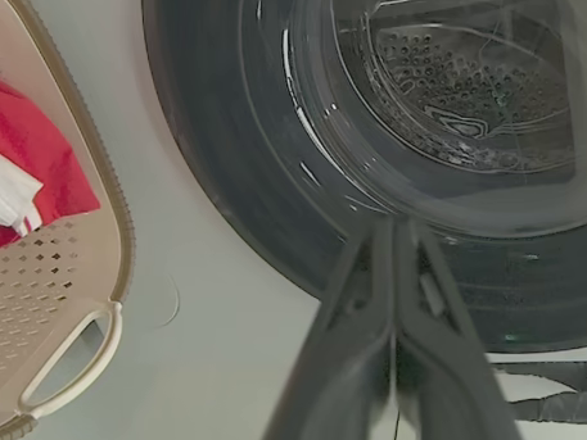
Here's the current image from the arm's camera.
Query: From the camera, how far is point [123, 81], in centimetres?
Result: It's 41.0 cm away.
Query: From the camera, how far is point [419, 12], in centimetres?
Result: It's 35.7 cm away.
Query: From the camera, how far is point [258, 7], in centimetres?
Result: It's 36.1 cm away.
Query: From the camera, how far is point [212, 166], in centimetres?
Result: It's 41.2 cm away.
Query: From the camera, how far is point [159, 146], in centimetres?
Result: It's 44.3 cm away.
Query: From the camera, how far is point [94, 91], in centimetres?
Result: It's 41.9 cm away.
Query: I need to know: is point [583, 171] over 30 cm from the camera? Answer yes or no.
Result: Yes.
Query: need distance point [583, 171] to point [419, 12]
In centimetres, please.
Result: About 14.0 cm, straight-line.
